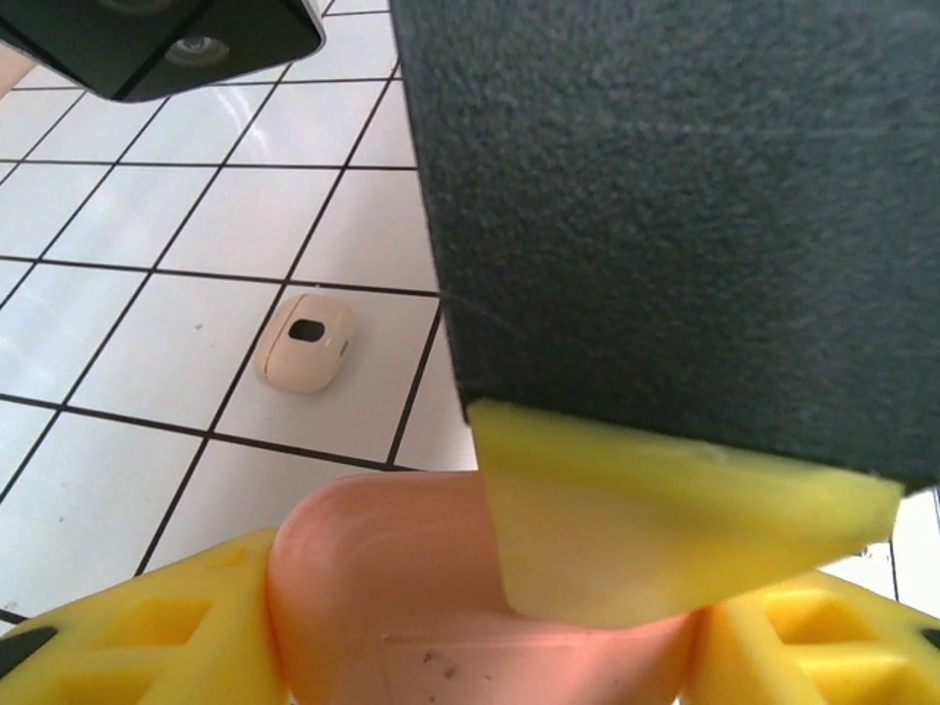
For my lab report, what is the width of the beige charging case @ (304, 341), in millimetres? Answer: About 44mm
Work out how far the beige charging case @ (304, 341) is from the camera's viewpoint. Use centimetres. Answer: About 28.5cm
